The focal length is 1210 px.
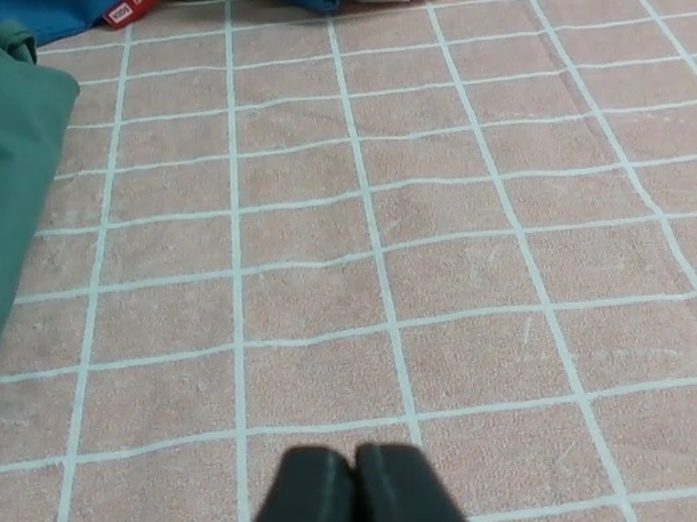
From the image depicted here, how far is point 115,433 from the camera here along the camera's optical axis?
34.1cm

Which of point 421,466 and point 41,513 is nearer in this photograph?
point 421,466

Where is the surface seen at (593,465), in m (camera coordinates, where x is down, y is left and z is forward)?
(0.053, -0.064, 0.319)

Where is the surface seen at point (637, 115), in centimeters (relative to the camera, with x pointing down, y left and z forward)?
(-5.7, -11.2, 46.9)

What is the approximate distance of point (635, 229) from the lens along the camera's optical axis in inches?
16.03

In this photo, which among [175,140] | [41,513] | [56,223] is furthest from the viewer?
[175,140]

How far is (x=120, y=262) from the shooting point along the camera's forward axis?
41.1 centimetres

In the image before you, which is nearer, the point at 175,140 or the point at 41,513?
the point at 41,513

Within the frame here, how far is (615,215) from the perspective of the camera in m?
0.414

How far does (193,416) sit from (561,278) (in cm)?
12.6

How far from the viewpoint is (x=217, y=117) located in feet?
1.613

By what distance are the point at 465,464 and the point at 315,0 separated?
300 mm

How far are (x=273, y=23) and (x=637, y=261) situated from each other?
0.245 metres

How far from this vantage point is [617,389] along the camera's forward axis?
342mm

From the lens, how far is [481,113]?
18.90 inches

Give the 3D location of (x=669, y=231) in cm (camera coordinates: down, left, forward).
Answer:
(-1.0, -10.6, 40.4)

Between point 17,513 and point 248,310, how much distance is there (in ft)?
0.326

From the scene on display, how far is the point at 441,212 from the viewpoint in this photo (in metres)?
0.423

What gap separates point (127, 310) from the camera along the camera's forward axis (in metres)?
0.389

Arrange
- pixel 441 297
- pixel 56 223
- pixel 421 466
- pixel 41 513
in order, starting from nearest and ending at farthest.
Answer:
pixel 421 466
pixel 41 513
pixel 441 297
pixel 56 223

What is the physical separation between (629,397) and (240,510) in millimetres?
112

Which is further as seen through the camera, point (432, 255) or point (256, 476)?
point (432, 255)

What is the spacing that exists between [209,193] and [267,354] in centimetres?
9.9
